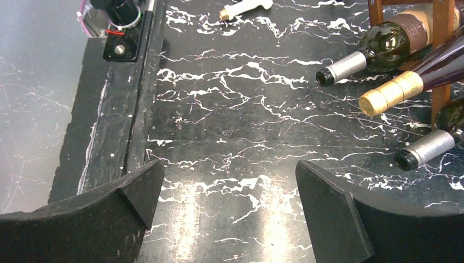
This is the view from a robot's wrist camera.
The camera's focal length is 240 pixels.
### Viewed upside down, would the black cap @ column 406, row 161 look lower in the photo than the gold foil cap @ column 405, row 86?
no

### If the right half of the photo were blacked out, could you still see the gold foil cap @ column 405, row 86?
no

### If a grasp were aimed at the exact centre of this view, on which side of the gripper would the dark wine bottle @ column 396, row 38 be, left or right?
right

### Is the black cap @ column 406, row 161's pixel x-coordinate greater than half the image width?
yes

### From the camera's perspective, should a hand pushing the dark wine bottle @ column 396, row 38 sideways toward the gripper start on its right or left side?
right

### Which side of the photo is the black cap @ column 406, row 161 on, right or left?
right

